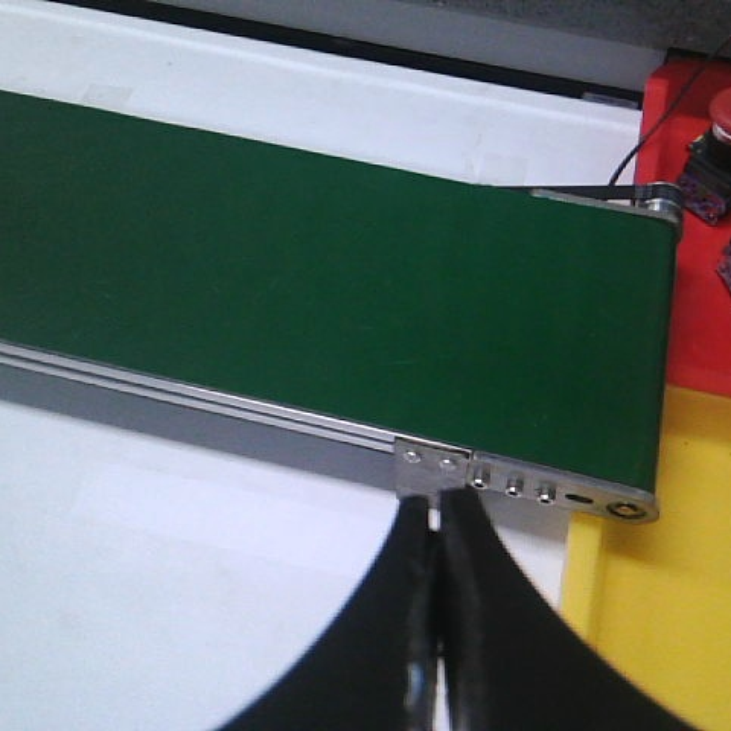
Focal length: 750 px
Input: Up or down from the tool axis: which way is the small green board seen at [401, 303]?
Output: down
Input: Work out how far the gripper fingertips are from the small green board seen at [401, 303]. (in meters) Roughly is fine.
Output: around 0.24 meters
